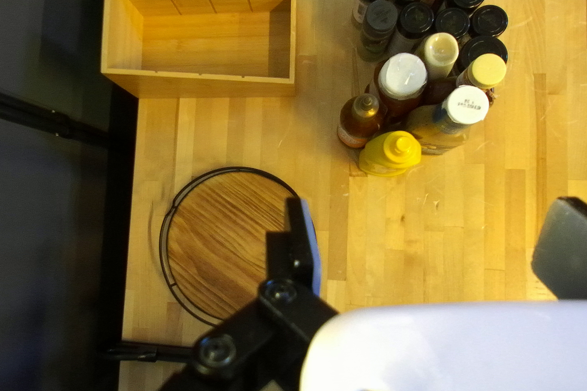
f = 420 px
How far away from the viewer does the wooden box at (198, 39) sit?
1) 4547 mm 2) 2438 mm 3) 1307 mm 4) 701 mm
4
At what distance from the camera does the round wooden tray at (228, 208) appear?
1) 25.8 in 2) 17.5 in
1
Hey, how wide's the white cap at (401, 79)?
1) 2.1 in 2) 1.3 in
1
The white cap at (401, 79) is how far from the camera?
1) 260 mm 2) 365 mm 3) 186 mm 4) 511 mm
4
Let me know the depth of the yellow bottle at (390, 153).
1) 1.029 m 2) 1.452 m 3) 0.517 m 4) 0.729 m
3
